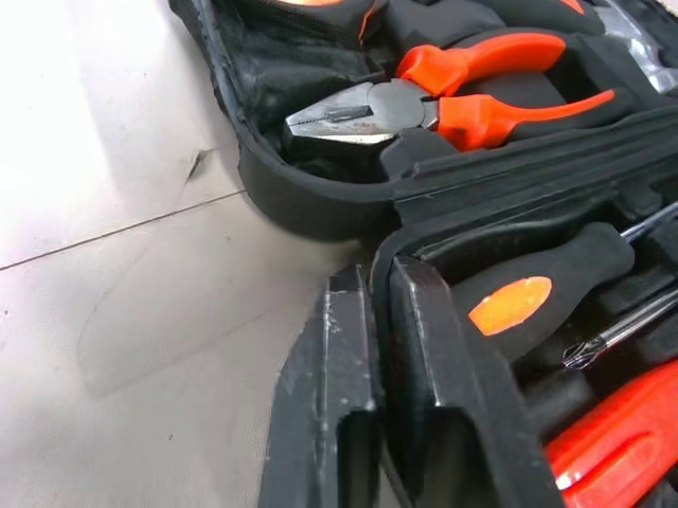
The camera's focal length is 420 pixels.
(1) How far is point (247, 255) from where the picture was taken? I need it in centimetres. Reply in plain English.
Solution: The depth of point (247, 255) is 11.6cm.
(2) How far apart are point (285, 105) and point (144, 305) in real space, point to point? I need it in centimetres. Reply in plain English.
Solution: Point (285, 105) and point (144, 305) are 6.7cm apart.
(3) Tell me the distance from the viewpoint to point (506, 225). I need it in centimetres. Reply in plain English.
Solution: The camera sees point (506, 225) at a depth of 10.0cm.
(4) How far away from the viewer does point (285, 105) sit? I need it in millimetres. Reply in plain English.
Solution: The camera sees point (285, 105) at a depth of 120mm.
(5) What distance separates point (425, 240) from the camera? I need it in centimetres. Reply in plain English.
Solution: The camera sees point (425, 240) at a depth of 9.3cm.
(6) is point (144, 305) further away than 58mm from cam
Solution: yes
